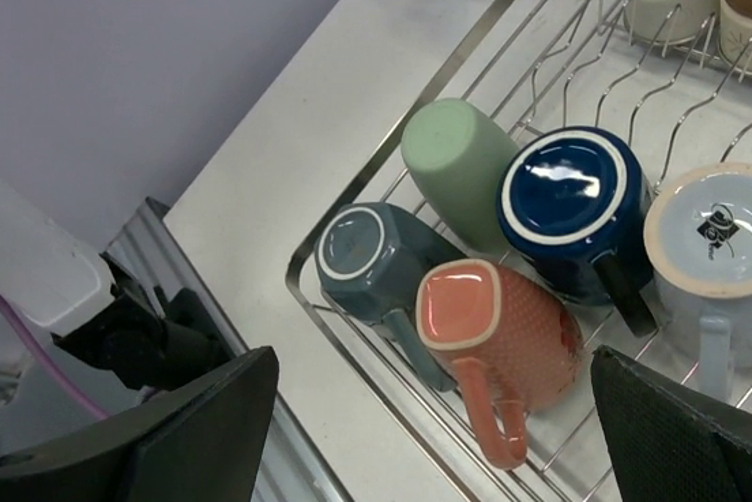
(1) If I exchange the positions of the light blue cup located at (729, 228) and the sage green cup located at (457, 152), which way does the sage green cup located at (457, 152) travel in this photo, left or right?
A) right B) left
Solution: A)
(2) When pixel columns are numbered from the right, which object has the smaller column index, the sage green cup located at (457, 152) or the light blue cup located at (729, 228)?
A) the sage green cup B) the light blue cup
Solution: B)
